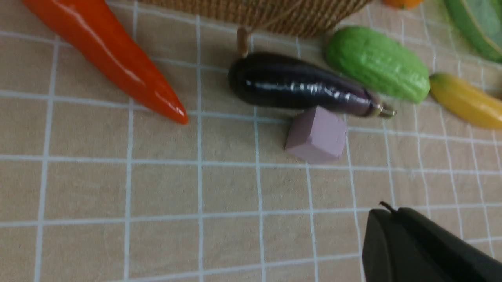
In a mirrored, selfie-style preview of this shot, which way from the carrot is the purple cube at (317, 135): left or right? left
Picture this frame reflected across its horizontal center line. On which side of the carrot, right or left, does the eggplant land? right
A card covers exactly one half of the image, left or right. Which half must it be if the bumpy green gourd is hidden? right
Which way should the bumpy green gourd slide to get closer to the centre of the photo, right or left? left
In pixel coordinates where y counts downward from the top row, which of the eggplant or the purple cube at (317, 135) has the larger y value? the purple cube
